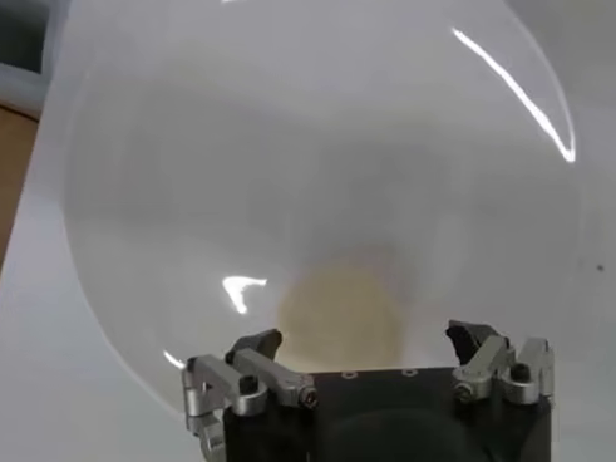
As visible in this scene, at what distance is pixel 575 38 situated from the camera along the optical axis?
27.4 centimetres

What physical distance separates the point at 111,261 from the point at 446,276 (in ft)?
0.686

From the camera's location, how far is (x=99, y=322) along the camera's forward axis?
25.6 cm

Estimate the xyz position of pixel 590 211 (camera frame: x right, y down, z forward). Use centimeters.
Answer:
(19.8, -1.4, 27.2)

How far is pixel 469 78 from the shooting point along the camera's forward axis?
0.262m

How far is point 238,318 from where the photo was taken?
264 mm

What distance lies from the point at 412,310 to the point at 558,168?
0.447ft

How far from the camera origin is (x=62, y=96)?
0.265 metres

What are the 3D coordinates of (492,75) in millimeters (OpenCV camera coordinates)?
(120, -101, 260)

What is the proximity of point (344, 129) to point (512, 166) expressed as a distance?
0.375 ft

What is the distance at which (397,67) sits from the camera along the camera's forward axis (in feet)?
0.858

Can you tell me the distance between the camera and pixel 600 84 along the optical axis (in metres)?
0.274

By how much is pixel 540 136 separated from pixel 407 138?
89 mm

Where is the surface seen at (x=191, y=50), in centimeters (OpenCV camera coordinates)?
(-6.9, -10.7, 25.4)

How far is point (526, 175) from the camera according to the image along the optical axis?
264 millimetres

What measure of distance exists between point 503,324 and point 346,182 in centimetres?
14.2

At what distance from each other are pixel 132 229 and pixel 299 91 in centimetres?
13.2

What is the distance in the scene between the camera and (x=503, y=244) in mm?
267
